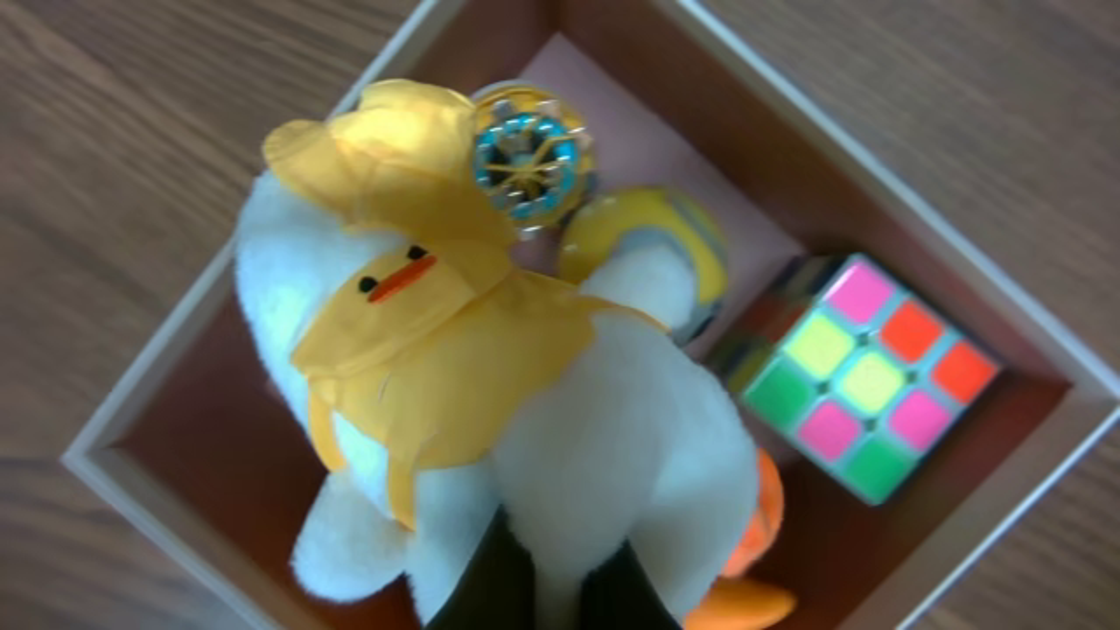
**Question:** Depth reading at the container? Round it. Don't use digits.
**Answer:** fifteen centimetres

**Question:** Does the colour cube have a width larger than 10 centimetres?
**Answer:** no

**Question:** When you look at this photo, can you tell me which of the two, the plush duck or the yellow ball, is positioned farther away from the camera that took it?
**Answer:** the yellow ball

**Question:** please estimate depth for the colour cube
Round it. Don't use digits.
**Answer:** seventeen centimetres

